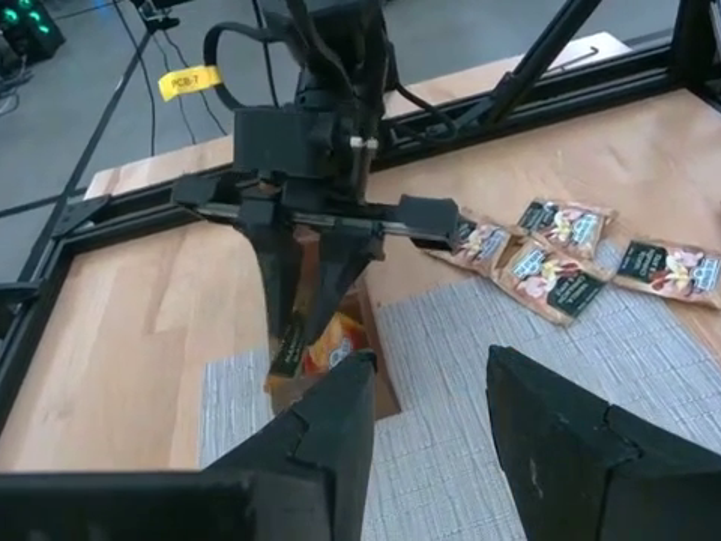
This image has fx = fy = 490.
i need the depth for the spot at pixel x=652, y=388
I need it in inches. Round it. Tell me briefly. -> Roughly 12 inches from the viewpoint.
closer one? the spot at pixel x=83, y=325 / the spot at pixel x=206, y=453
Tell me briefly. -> Looks like the spot at pixel x=206, y=453.
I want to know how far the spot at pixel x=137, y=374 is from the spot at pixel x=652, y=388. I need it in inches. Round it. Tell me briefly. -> Straight line: 16 inches.
